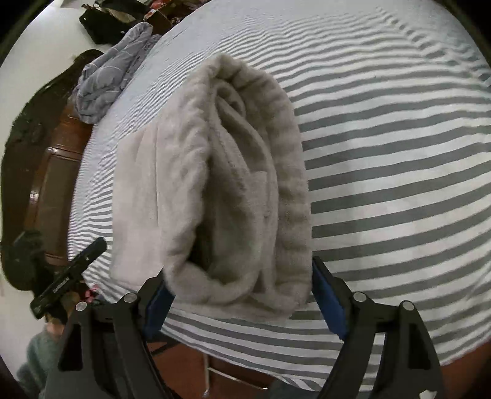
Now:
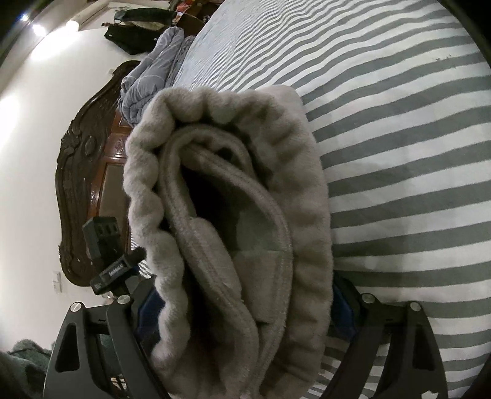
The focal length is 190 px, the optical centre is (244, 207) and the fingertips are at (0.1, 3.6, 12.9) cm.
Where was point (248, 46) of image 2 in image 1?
[227, 51]
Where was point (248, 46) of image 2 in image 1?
[227, 50]
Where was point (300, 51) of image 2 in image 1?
[275, 62]
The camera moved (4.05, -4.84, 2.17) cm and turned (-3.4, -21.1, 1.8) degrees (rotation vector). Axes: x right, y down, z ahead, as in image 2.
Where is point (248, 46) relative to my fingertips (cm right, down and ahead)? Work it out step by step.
Match in image 1: (227, 51)
Lens distortion: too large to triangulate
Depth by eye ≈ 19.0 cm
Right of the camera ≈ 0.5 cm
Down from the camera ≈ -22.1 cm
From the fingertips = (right, down, depth) − fingertips = (0.5, -22.1, 19.0) − (0.1, 3.6, 12.9) = (0.4, -25.7, 6.1) cm
Between the fingers? no
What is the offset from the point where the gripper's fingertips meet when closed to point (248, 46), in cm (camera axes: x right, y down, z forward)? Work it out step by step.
Match in image 1: (227, 50)
Lens distortion: too large to triangulate
Depth by eye ≈ 19.1 cm
Right of the camera ≈ 0.5 cm
Down from the camera ≈ -22.4 cm
From the fingertips = (right, down, depth) − fingertips = (0.5, -22.4, 19.1) − (0.1, 3.6, 12.9) = (0.4, -26.0, 6.2) cm
Between the fingers? no
